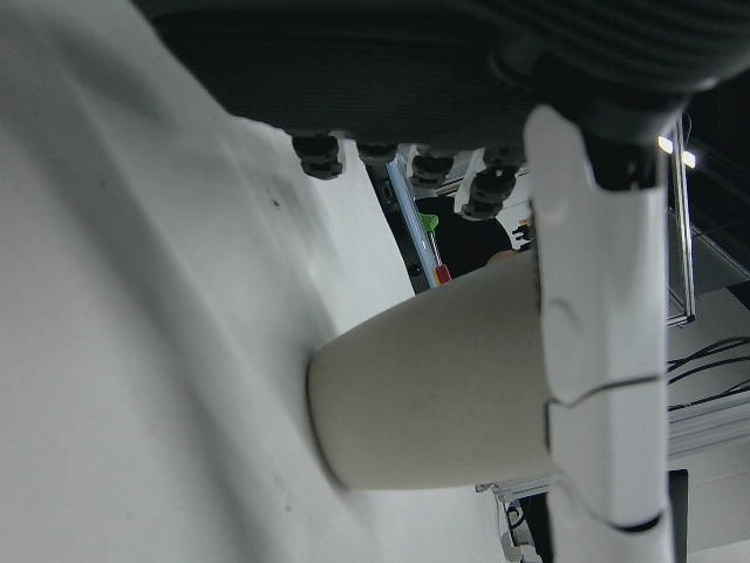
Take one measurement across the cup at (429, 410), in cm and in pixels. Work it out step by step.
Actual size ≈ 6.4 cm
Edge pixels: (418, 296), (438, 488)
Apparent size = √((438 - 418)² + (488 - 296)²) = 193 px
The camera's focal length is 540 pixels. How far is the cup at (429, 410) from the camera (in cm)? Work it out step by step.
Distance = focal length · actual size / apparent size = 540 · 6.4 / 193 = 17.9 cm
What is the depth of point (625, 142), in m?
0.073
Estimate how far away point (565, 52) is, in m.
0.066
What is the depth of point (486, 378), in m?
0.160
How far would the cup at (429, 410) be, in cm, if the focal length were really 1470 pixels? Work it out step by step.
Distance = focal length · actual size / apparent size = 1470 · 6.4 / 193 = 48.7 cm
